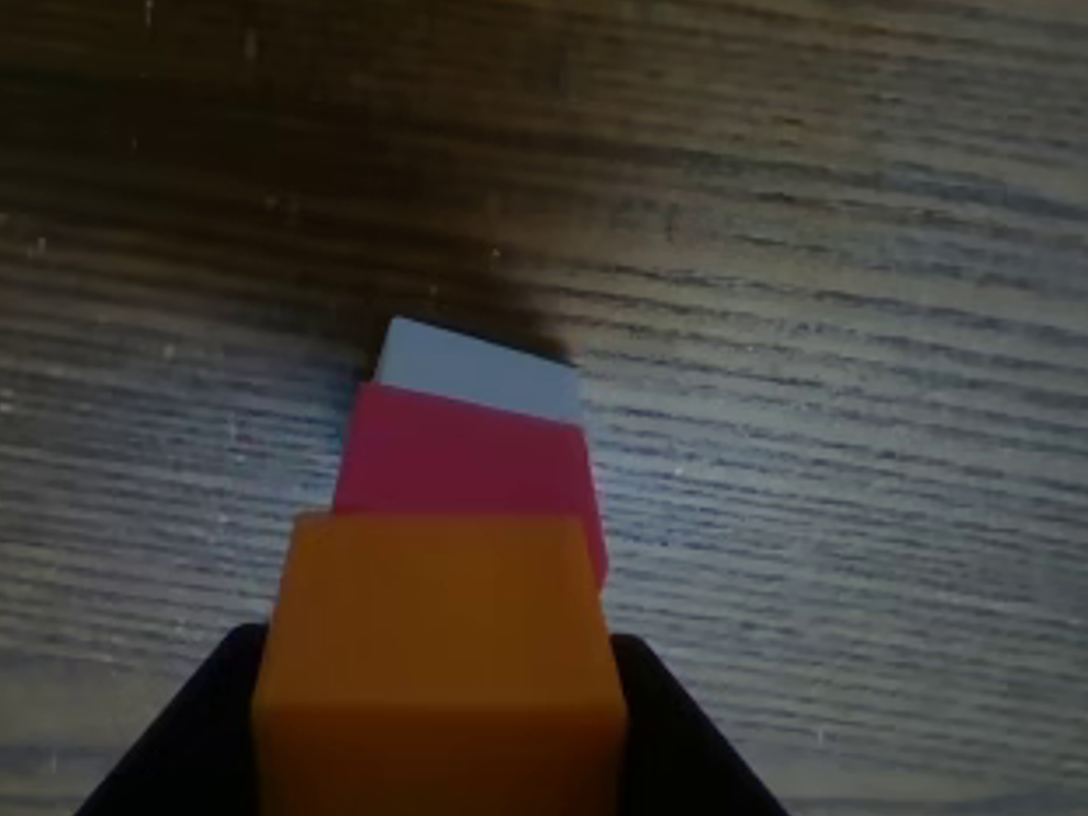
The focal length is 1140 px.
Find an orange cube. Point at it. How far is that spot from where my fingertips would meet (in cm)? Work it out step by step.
Where the fingertips would meet: at (425, 707), depth ≈ 9.6 cm
Orange cube: at (435, 698), depth ≈ 7.7 cm
Forward = object depth - fingertip depth = 7.7 - 9.6 = -1.9 cm
Right of the fingertips ≈ 0.1 cm
Down from the fingertips ≈ -0.8 cm
Straight-line distance = √(forward² + right² + down²) = √((-1.9)² + 0.1² + (-0.8)²) = 2.1 cm
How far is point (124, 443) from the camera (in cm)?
16.0
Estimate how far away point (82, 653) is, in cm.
17.3
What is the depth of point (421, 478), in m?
0.12
